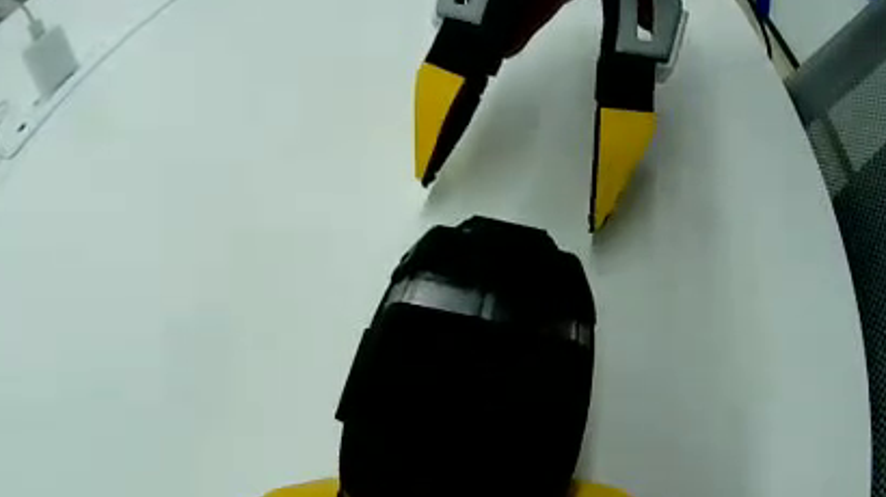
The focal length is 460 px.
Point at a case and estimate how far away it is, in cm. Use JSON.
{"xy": [472, 392], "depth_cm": 7.8}
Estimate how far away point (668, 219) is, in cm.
20.6
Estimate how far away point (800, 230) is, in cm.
21.1
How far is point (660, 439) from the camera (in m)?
0.151
